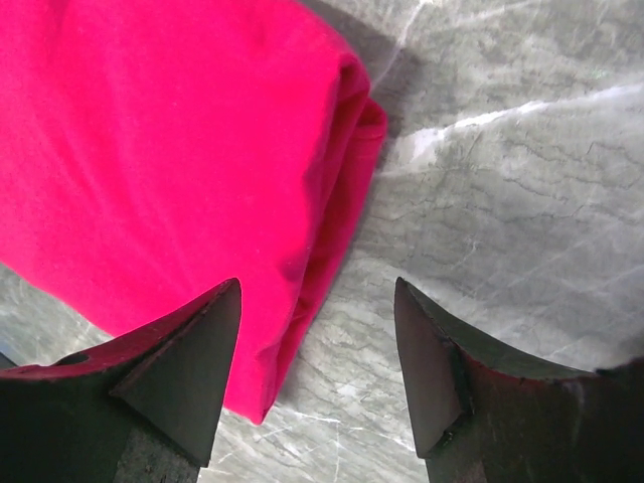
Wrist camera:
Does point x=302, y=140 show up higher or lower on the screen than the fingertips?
higher
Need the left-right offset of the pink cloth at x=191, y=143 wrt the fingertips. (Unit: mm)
50 mm left
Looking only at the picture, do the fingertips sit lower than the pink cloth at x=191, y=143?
yes
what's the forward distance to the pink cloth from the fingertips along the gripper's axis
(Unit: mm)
approx. 48 mm
